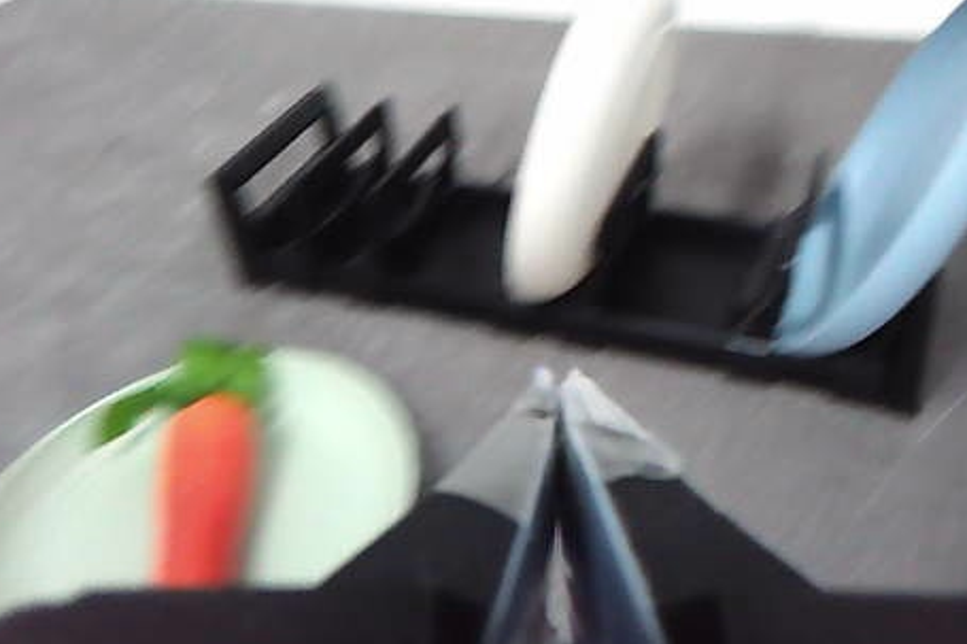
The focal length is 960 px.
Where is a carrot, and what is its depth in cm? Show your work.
Pixel: (207, 475)
Edges: (159, 485), (249, 495)
Span in the image = √((249 - 159)² + (495 - 485)²) = 91 px
Actual span ≈ 3.9 cm
Depth = focal length × actual span / span in the image = 960 × 3.9 / 91 = 41.1 cm
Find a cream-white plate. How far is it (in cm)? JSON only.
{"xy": [60, 528], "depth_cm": 44.7}
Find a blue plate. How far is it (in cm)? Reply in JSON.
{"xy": [853, 285], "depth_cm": 41.2}
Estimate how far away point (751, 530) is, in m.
0.42
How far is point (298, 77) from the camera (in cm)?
80.7
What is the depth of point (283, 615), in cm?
5.6
